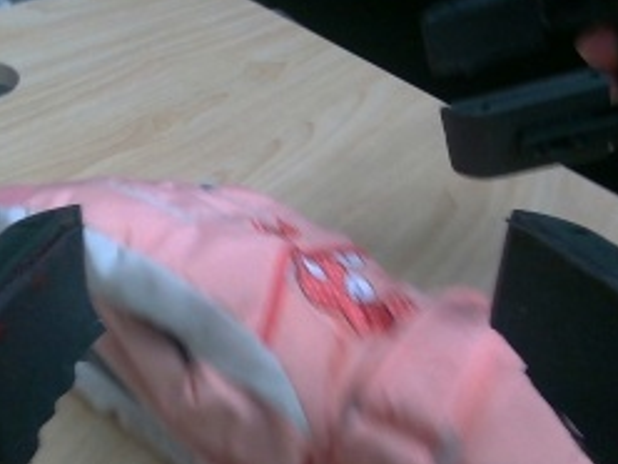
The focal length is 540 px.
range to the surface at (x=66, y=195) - 6.3 inches.
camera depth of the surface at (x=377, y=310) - 6.0 inches.
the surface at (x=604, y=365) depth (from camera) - 3.1 inches.
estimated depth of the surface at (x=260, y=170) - 12.6 inches.
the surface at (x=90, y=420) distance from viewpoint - 7.8 inches.
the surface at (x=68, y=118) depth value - 12.5 inches.
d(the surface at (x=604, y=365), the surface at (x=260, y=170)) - 10.0 inches.
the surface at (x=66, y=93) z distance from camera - 13.1 inches.
